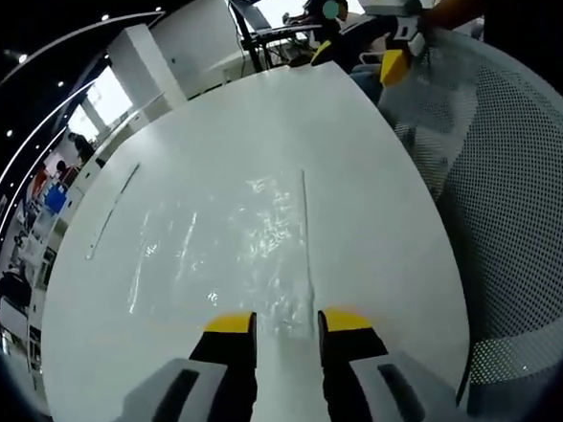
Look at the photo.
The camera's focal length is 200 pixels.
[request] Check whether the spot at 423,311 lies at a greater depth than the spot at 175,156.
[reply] Nope.
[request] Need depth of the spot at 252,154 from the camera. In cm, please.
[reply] 28.0
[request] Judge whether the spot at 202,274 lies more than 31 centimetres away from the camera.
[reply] Nope.
